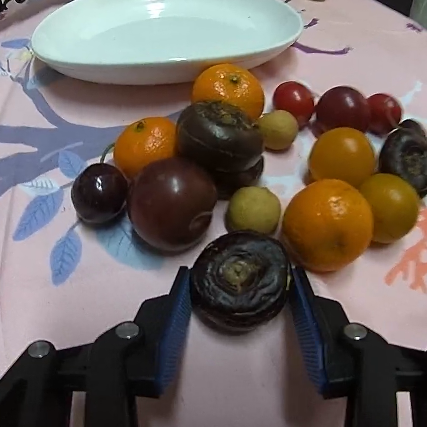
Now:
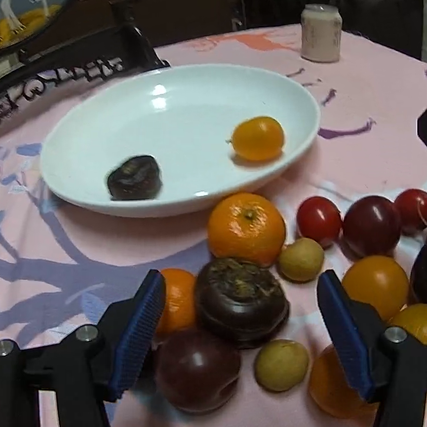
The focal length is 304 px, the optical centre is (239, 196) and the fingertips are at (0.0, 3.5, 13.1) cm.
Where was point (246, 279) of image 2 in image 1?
[230, 112]
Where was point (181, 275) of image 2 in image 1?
[163, 121]
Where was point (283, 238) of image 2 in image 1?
[262, 107]
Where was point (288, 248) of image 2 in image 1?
[265, 115]
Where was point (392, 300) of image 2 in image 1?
[360, 168]
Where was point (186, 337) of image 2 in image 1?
[165, 164]
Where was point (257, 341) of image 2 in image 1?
[232, 187]
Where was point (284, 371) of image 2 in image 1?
[257, 210]
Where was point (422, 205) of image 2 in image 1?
[391, 107]
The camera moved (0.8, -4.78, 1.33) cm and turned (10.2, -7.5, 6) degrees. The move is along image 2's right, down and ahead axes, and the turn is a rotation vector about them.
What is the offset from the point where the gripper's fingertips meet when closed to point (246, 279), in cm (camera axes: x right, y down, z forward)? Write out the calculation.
Same point in image 1: (230, 112)
Lens distortion: small
Without the rotation = (230, 112) rotated by (-10.2, 7.5, -6) degrees = (264, 167)
Parallax in y = 167 − 279 = -112 px
Pixels from centre = 167 − 196 = -29 px
Depth = (focal length × move down − pixels from centre × move ahead) ÷ parallax = (304 × (-4.78) − (-29) × 1.33) ÷ (-112) = (-1453.12 − (-38.57)) ÷ (-112) = -1414.55 ÷ (-112) = 12.6 cm
Right of the camera ≈ 0.3 cm
Down from the camera ≈ 3.6 cm
From the fingertips = (right, down, depth) − fingertips = (0.3, 3.6, 12.6) − (0.0, 3.5, 13.1) = (0.3, 0.1, -0.5) cm
If I closed now, would that point be between the fingertips? yes
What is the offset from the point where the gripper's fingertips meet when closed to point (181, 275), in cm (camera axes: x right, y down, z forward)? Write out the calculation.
Same point in image 1: (163, 121)
Lens distortion: small
Without the rotation = (163, 121) rotated by (-10.2, 7.5, -6) degrees = (201, 183)
Parallax in y = 183 − 275 = -92 px
Pixels from centre = 183 − 196 = -13 px
Depth = (focal length × move down − pixels from centre × move ahead) ÷ parallax = (304 × (-4.78) − (-13) × 1.33) ÷ (-92) = (-1453.12 − (-17.29)) ÷ (-92) = -1435.83 ÷ (-92) = 15.6 cm
Right of the camera ≈ -3.1 cm
Down from the camera ≈ 4.2 cm
From the fingertips = (right, down, depth) − fingertips = (-3.1, 4.2, 15.6) − (0.0, 3.5, 13.1) = (-3.1, 0.7, 2.5) cm
If I closed now, would that point be between the fingertips? no
